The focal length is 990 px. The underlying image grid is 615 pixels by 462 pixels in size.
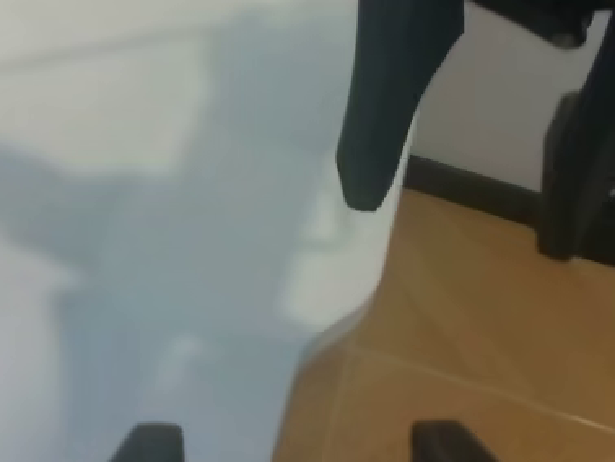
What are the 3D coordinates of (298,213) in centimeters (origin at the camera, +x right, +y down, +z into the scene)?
(-0.4, -0.8, 44.9)

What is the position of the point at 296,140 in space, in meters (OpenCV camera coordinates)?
(-0.005, -0.044, 0.481)

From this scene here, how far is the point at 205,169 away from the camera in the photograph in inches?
17.93

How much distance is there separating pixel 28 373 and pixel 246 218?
12.1 cm

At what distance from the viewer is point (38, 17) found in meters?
0.503

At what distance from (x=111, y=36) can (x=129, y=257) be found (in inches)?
5.78

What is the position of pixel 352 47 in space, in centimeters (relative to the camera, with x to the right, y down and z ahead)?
(2.4, -10.0, 53.7)

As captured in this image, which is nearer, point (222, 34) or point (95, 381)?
point (95, 381)

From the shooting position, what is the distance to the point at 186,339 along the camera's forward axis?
39.2 centimetres

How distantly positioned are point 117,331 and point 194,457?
61mm

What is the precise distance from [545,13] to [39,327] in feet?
0.742

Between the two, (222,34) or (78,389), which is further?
(222,34)

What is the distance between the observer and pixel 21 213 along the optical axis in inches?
16.38

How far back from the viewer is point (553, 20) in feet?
0.847

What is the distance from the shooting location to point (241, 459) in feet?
1.189

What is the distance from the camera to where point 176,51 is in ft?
1.663

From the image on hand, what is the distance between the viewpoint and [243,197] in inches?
17.67

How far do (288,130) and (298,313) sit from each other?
110mm

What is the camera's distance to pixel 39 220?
41.6 cm

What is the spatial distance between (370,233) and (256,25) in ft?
0.498
